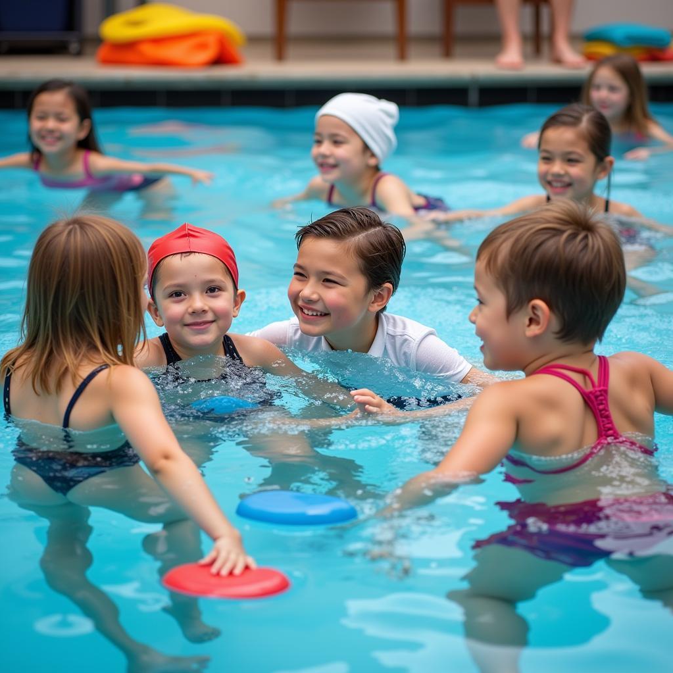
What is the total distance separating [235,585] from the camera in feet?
7.91

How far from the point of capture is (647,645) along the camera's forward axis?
2.47m

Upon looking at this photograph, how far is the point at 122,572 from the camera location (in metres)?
2.75

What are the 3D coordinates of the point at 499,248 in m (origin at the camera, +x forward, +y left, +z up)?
(2.75, -0.45, 0.24)

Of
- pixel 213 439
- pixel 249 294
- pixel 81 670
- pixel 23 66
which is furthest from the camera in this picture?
pixel 23 66

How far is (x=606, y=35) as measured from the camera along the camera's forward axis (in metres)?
10.6

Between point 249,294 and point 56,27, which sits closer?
point 249,294

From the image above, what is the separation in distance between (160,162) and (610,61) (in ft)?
12.0

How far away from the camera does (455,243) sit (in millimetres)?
6219

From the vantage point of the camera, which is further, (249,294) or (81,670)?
(249,294)

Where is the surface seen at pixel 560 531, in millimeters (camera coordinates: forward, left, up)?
(2658, -592, -516)

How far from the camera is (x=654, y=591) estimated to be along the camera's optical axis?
2596 mm

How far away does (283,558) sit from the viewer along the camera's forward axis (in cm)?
276

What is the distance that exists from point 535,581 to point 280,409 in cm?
143

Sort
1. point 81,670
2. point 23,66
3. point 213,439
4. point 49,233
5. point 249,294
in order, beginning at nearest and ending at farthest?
point 81,670 → point 49,233 → point 213,439 → point 249,294 → point 23,66

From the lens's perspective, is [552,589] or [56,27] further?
[56,27]

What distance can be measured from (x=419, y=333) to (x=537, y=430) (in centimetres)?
130

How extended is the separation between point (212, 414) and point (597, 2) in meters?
10.7

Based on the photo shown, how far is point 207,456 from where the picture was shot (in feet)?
11.2

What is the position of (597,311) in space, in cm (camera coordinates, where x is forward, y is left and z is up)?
(275, -71, 7)

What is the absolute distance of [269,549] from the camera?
2.79 m

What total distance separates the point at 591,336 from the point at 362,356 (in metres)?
1.29

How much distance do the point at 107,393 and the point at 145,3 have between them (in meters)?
9.93
